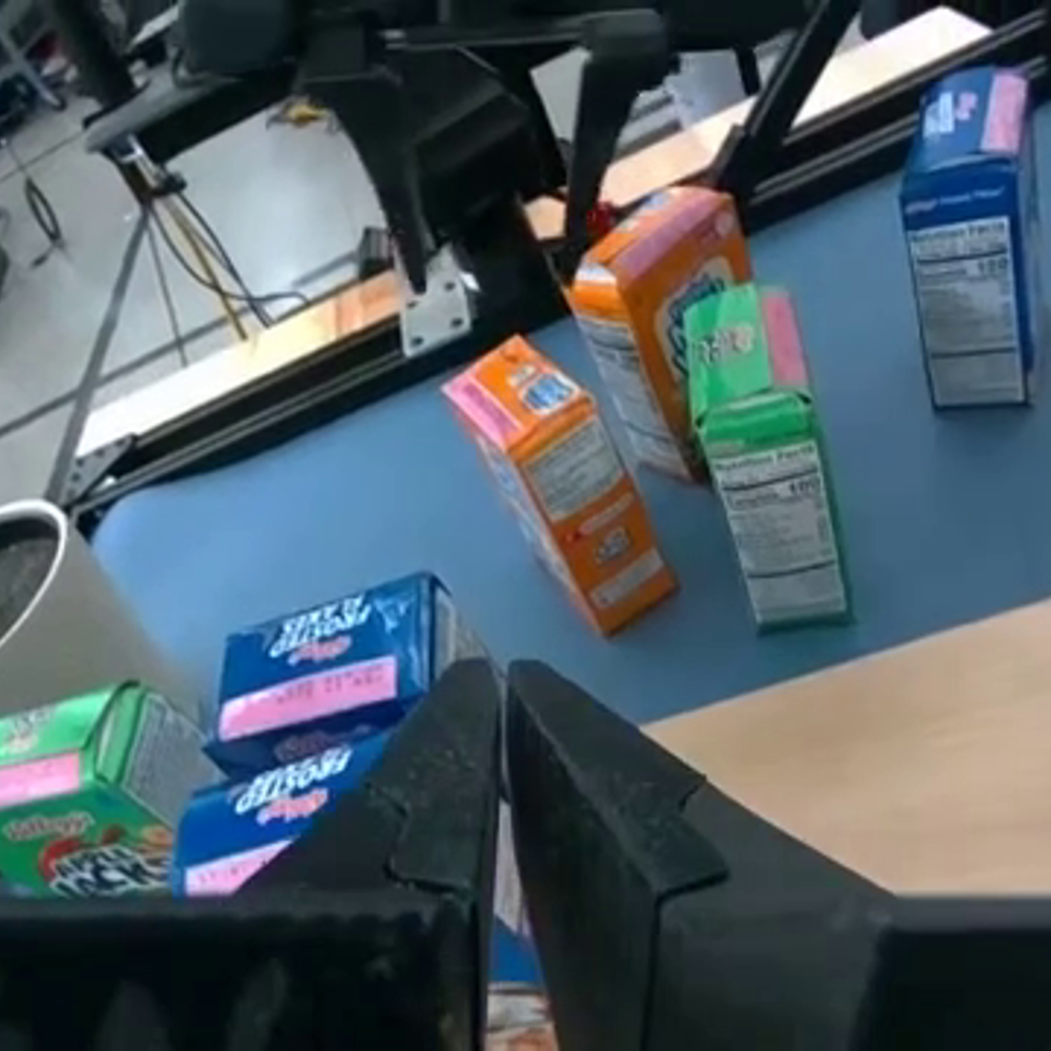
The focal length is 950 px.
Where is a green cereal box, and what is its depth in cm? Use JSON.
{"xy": [751, 404], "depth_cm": 31.7}
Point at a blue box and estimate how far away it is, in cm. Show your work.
Location: (331, 670)
Edges: (216, 713), (464, 628)
Span in pixels = √((464 − 216)² + (713 − 628)²) = 262 px
True span ≈ 7.4 cm
Distance from the camera = focal length × true span / span in pixels = 950 × 7.4 / 262 = 26.8 cm
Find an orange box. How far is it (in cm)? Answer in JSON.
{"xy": [526, 407], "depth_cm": 37.0}
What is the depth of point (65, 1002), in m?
0.04
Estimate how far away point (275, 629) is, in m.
0.28
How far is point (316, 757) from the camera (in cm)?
23.5
